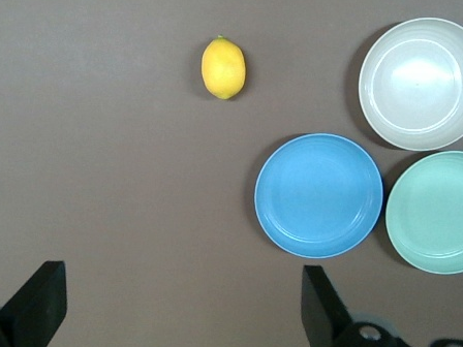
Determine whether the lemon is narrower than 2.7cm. no
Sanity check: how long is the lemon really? 8.8cm
